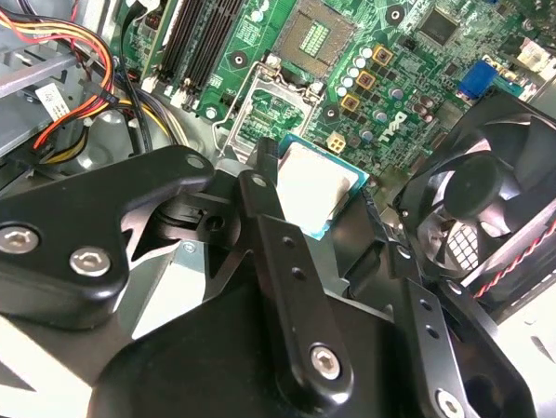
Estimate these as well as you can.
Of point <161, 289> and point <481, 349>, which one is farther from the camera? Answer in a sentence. Point <161, 289> is deeper.
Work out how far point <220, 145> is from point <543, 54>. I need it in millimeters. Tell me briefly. About 217 mm, straight-line.
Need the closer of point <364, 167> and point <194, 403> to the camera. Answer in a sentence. I'd say point <194, 403>.
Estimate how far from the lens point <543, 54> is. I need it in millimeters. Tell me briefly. Approximately 220 mm.
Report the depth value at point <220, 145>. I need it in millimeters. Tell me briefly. Somewhere near 274 mm.
